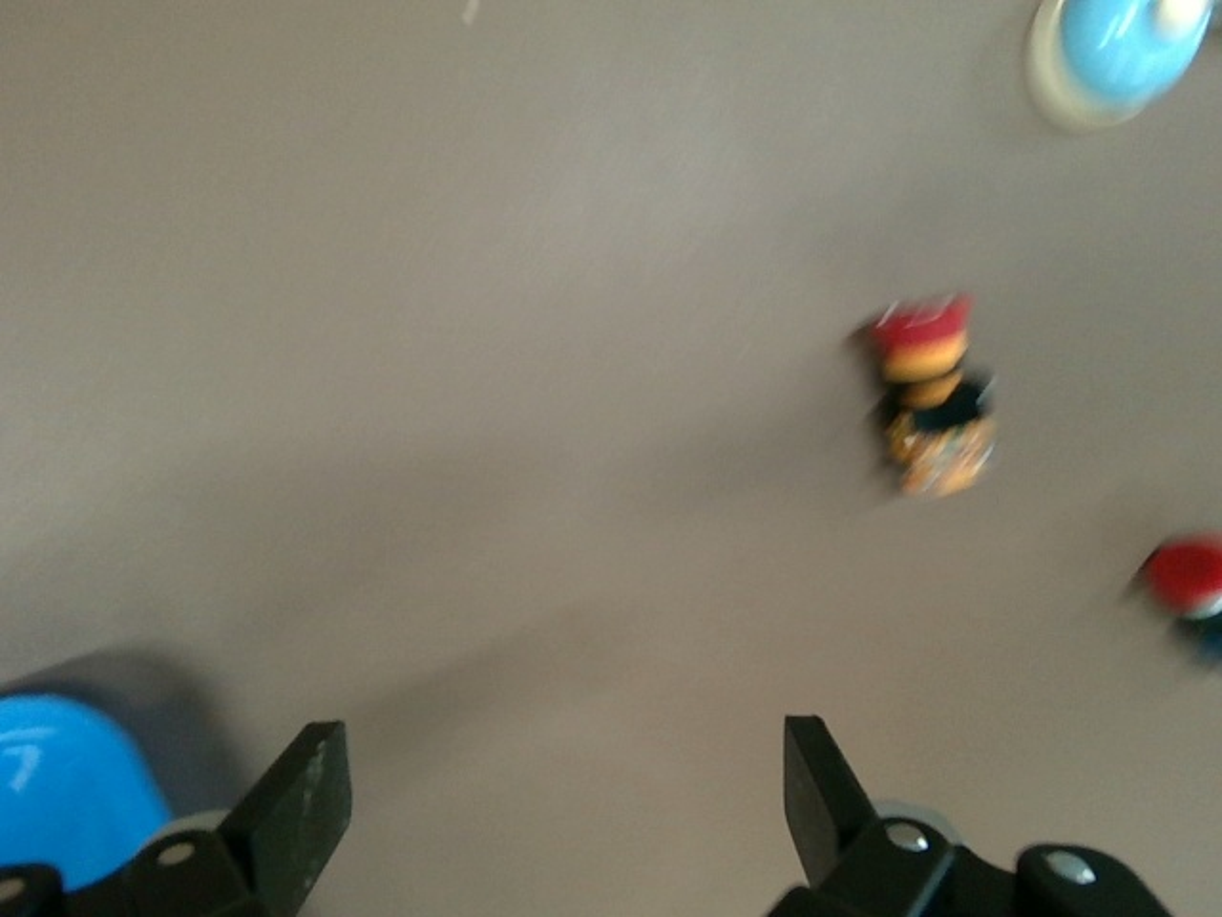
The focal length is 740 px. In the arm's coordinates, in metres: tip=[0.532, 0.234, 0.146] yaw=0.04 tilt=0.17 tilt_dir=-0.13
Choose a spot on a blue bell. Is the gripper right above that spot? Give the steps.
Blue bell: pixel (1104, 58)
Going straight down, the gripper lands at: (527, 554)
Gap right in the image ≈ 0.240 m
Gap up in the image ≈ 0.200 m
Image right, in the arm's axes = (cos(yaw), sin(yaw)) = (cos(0.04), sin(0.04)) = (0.999, 0.040)
Image up, in the arm's axes = (-sin(yaw), cos(yaw)) = (-0.040, 0.999)
Move = gap right × image right + gap up × image up = 0.240 × (0.999, 0.040) + 0.200 × (-0.040, 0.999) = (0.232, 0.209) m
Target = tip + move = (0.532, 0.234) + (0.232, 0.209) = (0.764, 0.443) m
Length of the move = √(0.232² + 0.209²) = 0.312 m
Lined up (within 0.02 m)? 0.312 ≥ 0.02, so no
